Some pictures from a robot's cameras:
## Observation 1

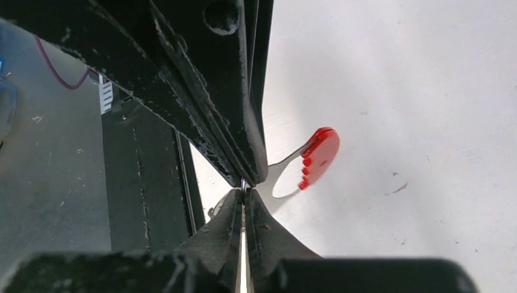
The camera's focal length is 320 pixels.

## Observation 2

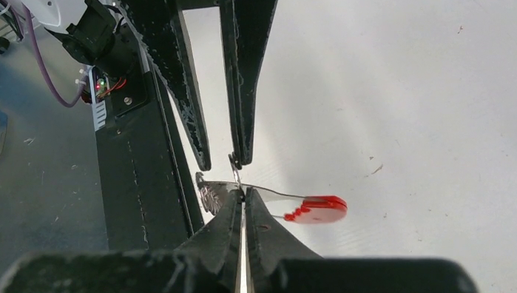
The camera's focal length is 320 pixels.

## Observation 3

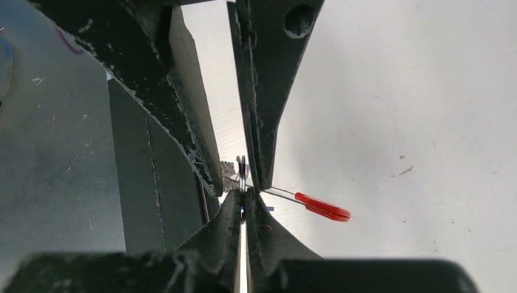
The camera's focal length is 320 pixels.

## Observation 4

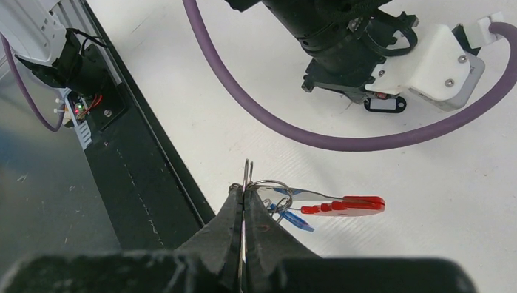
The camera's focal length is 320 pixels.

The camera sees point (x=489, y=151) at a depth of three hundred fifty-one millimetres.
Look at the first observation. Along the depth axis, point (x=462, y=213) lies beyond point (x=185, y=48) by two hundred forty-one millimetres.
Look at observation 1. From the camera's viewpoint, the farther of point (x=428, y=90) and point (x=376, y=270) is point (x=428, y=90).
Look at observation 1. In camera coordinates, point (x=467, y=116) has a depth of three hundred forty-one millimetres.
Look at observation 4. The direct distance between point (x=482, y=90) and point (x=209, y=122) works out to three hundred fifty millimetres.
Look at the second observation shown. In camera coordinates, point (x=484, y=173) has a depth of three hundred fifty-seven millimetres.
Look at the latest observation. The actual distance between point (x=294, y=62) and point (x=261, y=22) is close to ninety-eight millimetres.
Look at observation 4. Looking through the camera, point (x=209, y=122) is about four hundred eighty-nine millimetres away.
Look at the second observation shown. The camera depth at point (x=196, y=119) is one hundred thirty millimetres.
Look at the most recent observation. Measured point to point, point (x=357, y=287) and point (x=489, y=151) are four hundred millimetres apart.
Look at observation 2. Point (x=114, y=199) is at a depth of four hundred eighty-eight millimetres.
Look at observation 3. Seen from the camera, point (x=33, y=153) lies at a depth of five hundred forty-three millimetres.
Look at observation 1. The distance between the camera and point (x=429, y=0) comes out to three hundred eighty-nine millimetres.
